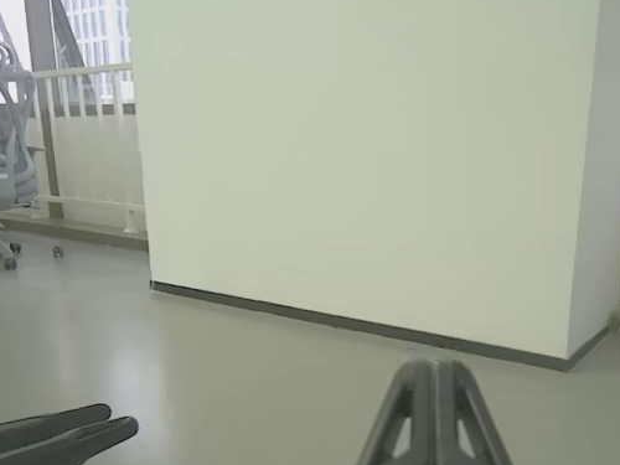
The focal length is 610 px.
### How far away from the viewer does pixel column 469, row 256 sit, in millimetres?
Approximately 1923 millimetres

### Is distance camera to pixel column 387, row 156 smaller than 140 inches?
Yes

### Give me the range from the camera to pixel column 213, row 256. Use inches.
Approximately 100.2 inches

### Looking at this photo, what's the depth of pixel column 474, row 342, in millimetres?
Approximately 1956 millimetres

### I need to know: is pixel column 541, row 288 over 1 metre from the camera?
Yes

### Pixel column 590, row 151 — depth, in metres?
Approximately 1.664 metres

